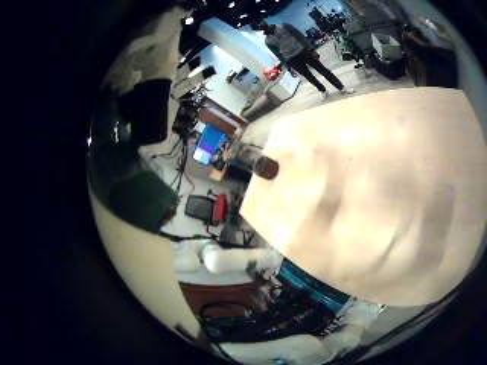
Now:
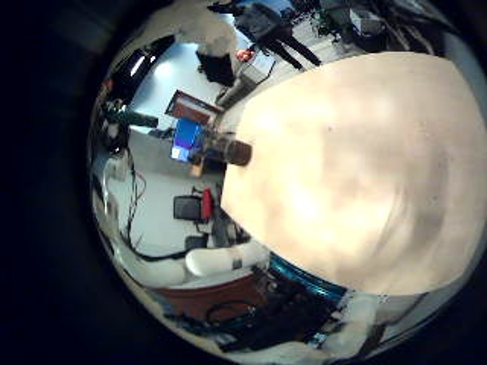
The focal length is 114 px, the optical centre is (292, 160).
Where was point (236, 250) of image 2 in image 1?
[252, 252]
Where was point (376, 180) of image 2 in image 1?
[384, 204]
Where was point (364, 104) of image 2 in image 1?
[380, 138]
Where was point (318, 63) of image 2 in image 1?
[341, 87]
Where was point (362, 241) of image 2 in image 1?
[367, 254]
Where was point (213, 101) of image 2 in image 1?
[239, 112]
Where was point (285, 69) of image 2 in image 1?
[309, 90]
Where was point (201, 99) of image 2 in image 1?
[227, 108]
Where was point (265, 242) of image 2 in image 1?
[281, 249]
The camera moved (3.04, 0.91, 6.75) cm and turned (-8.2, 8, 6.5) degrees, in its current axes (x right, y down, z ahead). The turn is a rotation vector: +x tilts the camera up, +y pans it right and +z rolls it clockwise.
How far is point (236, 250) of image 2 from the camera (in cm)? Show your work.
In image 1: (252, 252)
Lens distortion: too large to triangulate
Estimated depth ≈ 33.5 cm
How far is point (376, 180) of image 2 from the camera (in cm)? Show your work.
In image 1: (384, 204)
Lens distortion: too large to triangulate
Estimated depth ≈ 21.8 cm
